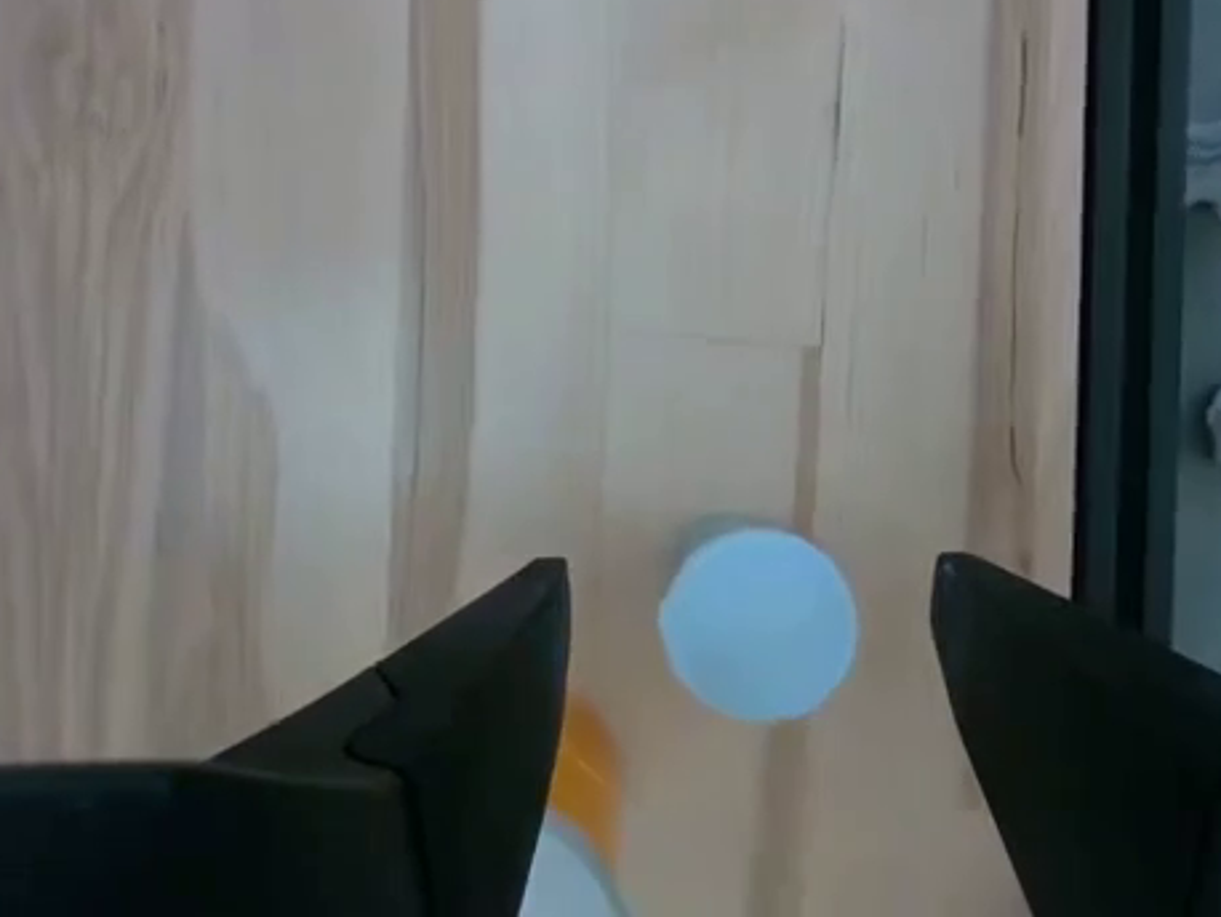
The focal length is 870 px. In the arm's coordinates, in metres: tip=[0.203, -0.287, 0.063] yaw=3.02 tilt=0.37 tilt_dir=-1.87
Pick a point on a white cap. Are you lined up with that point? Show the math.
White cap: pixel (779, 667)
Going straight down, the gripper lands at: (700, 545)
Offset right in the image ≈ 0.006 m
Offset up in the image ≈ -0.012 m
Image right, in the arm's axes = (cos(yaw), sin(yaw)) = (cos(3.02), sin(3.02)) = (-0.993, 0.121)
Image up, in the arm's axes = (-sin(yaw), cos(yaw)) = (-0.121, -0.993)
Move = offset right * image right + offset up * image up = 0.006 * (-0.993, 0.121) + (-0.012) * (-0.121, -0.993) = (-0.005, 0.013) m
Goal = tip + move = (0.203, -0.287) + (-0.005, 0.013) = (0.198, -0.274) m
Length of the move = sqrt((-0.005)^2 + 0.013^2) = 0.014 m
Lined up (within 0.02 m)? 0.014 < 0.02, so yes
